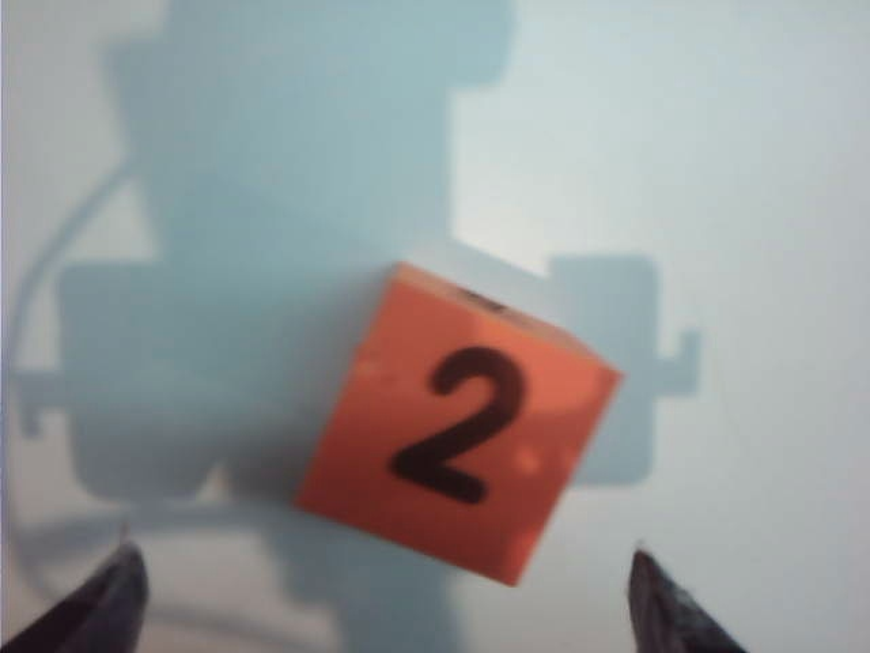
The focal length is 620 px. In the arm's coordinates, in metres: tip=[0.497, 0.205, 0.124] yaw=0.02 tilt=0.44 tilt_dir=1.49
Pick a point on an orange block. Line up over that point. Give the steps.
Orange block: at (469, 408)
Going straight down, the gripper lands at: (394, 491)
Error right in the image ~ 0.014 m
Error up in the image ~ 0.017 m
Image right, in the arm's axes = (cos(yaw), sin(yaw)) = (cos(0.02), sin(0.02)) = (1.000, 0.020)
Image up, in the arm's axes = (-sin(yaw), cos(yaw)) = (-0.020, 1.000)
Move = error right * image right + error up * image up = 0.014 * (1.000, 0.020) + 0.017 * (-0.020, 1.000) = (0.014, 0.017) m
Goal = tip + move = (0.497, 0.205) + (0.014, 0.017) = (0.511, 0.222) m
Distance to move = sqrt(0.014**2 + 0.017**2) = 0.022 m
Lined up already (within 0.02 m)? 0.022 >= 0.02, so no
